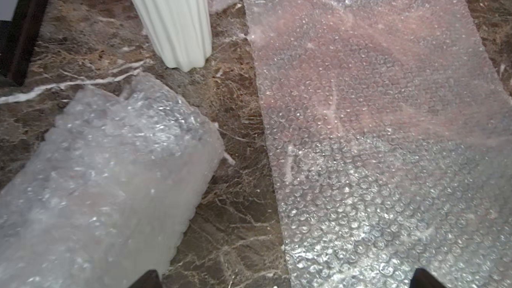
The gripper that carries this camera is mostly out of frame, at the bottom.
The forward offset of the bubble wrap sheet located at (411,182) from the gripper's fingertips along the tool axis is 16cm.
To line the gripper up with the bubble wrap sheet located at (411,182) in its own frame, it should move 13cm right and 7cm down.
